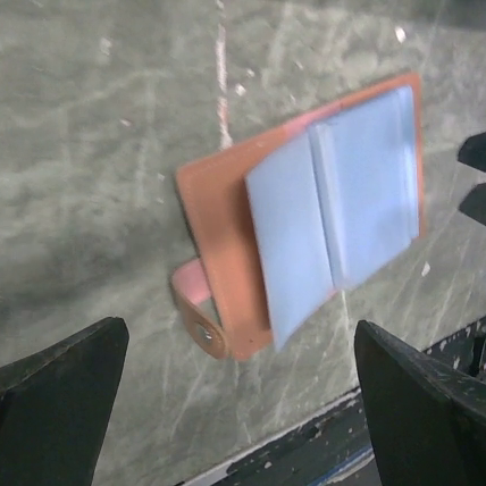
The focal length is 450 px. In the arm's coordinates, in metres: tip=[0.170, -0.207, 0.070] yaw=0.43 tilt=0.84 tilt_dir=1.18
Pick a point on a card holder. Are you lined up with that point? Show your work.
Card holder: at (226, 275)
Spot straight below the gripper: (175, 284)
Error right in the picture ≈ 0.027 m
Error up in the picture ≈ -0.001 m
Picture right, in the arm's axes = (cos(yaw), sin(yaw)) = (cos(0.43), sin(0.43)) = (0.909, 0.417)
Picture up, in the arm's axes = (-sin(yaw), cos(yaw)) = (-0.417, 0.909)
Move = error right × picture right + error up × picture up = 0.027 × (0.909, 0.417) + (-0.001) × (-0.417, 0.909) = (0.025, 0.010) m
New position = tip + move = (0.170, -0.207) + (0.025, 0.010) = (0.195, -0.197) m
Length of the move = √(0.025² + 0.010²) = 0.027 m
Lined up (within 0.02 m)? 0.027 ≥ 0.02, so no
